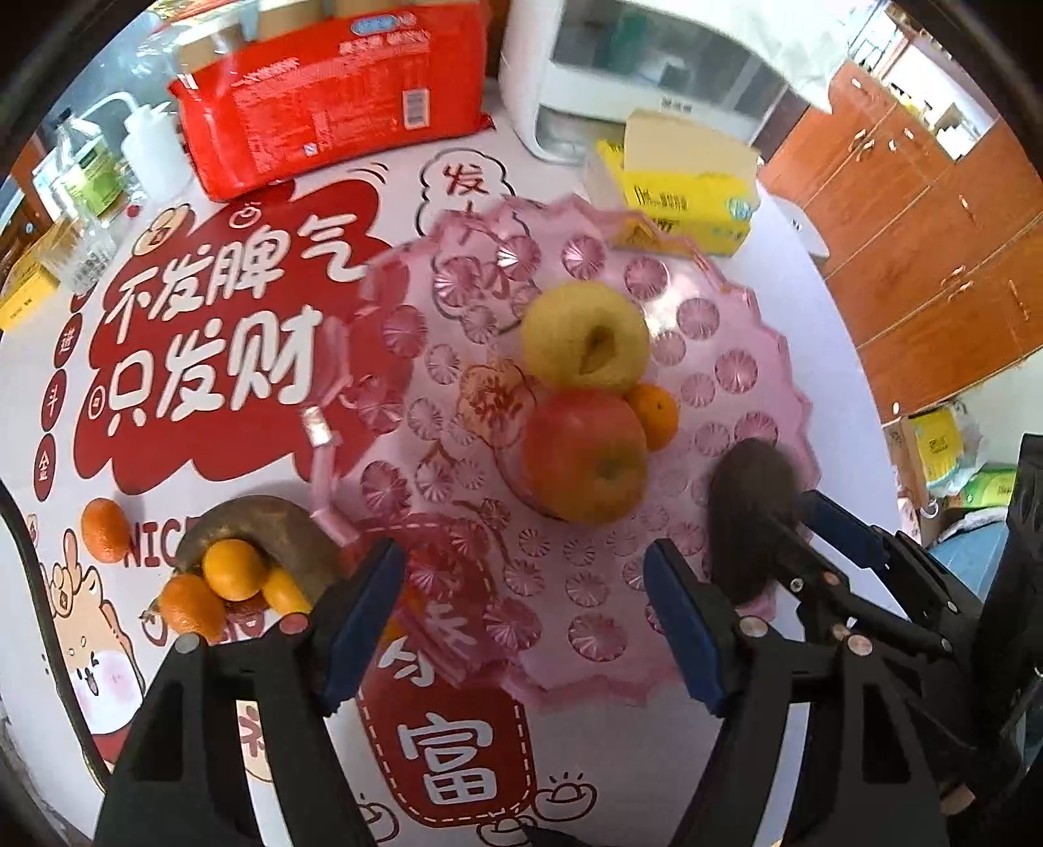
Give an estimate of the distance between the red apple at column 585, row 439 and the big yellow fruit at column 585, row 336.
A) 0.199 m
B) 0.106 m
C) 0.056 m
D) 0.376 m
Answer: C
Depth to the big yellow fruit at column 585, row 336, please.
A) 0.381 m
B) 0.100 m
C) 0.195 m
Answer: C
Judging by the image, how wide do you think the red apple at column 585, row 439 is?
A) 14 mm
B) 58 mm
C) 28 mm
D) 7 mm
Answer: B
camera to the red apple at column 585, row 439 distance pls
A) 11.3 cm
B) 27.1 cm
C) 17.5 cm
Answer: C
